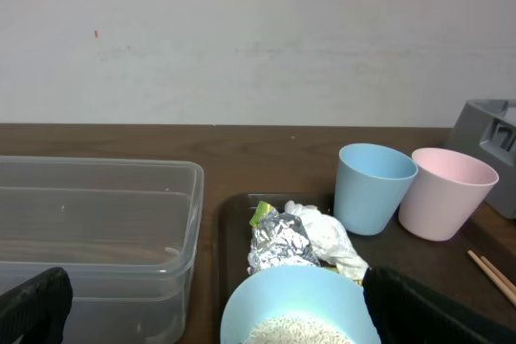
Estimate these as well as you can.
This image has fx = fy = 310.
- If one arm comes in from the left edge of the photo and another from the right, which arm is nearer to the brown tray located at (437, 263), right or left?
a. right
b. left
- a. right
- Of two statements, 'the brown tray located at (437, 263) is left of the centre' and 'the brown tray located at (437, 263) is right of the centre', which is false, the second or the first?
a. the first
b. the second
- a. the first
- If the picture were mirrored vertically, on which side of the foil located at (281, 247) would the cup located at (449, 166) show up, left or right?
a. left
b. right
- b. right
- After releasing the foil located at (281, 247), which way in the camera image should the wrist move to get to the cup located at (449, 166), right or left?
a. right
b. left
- a. right
